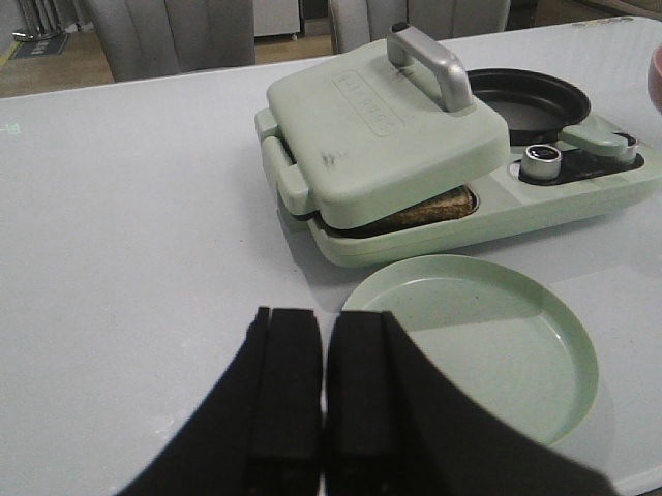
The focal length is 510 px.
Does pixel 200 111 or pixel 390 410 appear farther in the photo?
pixel 200 111

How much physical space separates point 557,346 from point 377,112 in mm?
243

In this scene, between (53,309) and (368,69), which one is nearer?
(53,309)

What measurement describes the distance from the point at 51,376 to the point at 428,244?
312mm

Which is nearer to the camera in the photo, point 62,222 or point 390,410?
point 390,410

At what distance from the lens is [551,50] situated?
0.900 m

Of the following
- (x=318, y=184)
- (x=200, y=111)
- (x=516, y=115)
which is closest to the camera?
(x=318, y=184)

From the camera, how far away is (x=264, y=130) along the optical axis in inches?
20.30

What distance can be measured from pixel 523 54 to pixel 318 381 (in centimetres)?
92.9

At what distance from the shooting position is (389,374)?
0.301 feet

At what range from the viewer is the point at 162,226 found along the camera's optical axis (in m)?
0.530

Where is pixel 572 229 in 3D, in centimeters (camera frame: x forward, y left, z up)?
(50.1, -23.6, -0.5)

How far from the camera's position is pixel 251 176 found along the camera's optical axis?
604 millimetres

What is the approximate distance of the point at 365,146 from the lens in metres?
0.423

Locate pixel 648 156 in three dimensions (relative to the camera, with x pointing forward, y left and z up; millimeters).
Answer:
(491, -303, 66)

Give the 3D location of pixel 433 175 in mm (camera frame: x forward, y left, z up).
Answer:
(392, -79, 39)

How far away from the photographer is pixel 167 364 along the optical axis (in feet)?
1.274

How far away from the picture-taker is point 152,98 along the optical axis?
794mm

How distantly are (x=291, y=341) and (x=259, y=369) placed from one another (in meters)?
0.011

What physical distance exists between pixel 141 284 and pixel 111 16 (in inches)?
49.34

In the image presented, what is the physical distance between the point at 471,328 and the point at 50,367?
12.81 inches

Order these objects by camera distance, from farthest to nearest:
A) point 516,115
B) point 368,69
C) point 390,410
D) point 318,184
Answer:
1. point 516,115
2. point 368,69
3. point 318,184
4. point 390,410

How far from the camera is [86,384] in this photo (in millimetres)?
375
